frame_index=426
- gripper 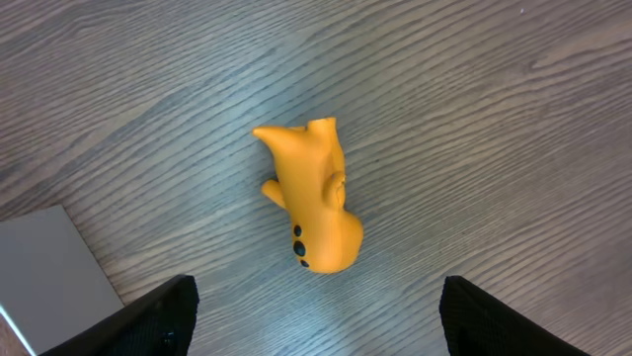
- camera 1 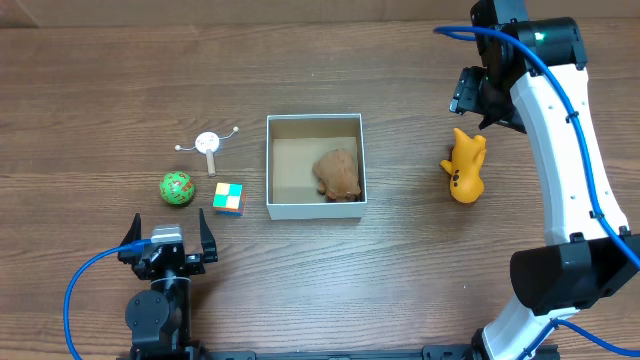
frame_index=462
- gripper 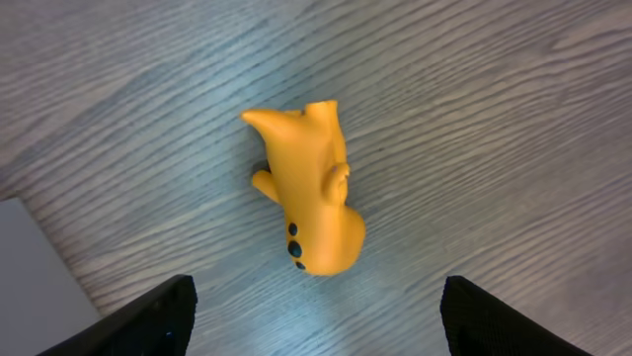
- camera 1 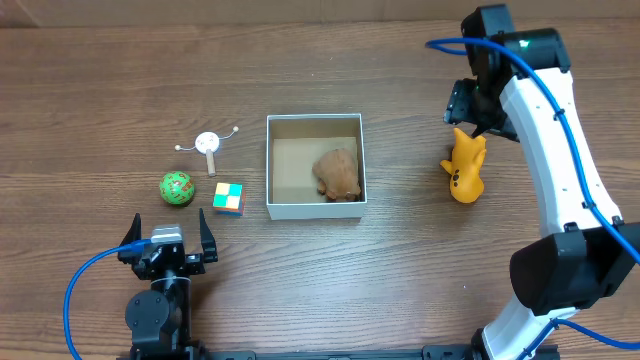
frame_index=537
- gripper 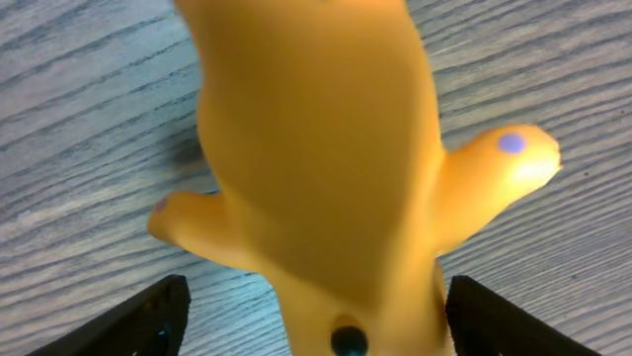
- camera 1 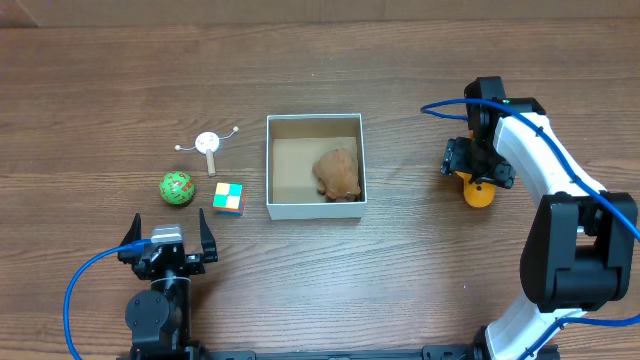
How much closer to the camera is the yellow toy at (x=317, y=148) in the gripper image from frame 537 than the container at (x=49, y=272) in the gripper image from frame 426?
17.9 centimetres

